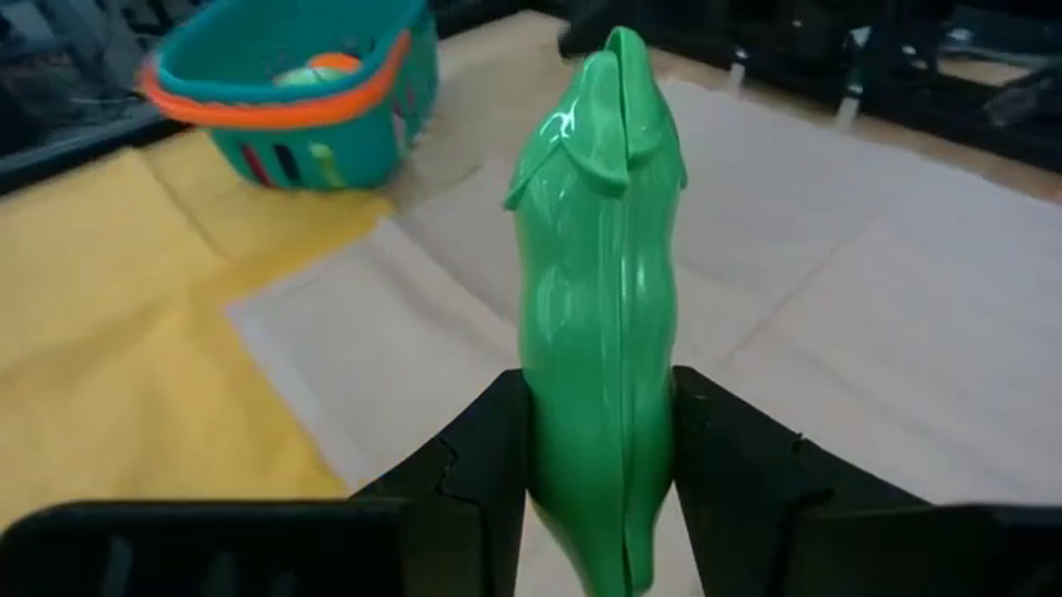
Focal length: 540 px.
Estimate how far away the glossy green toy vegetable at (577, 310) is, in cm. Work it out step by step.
Actual size ≈ 2.6 cm
Endpoints: (523, 308), (675, 315)
Apparent size = sqrt((675 - 523)^2 + (315 - 308)^2) = 152 px
Depth = focal length * actual size / apparent size = 540 * 2.6 / 152 = 9.2 cm
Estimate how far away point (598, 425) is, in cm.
8.7
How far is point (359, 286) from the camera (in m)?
0.329
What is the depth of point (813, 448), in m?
0.070
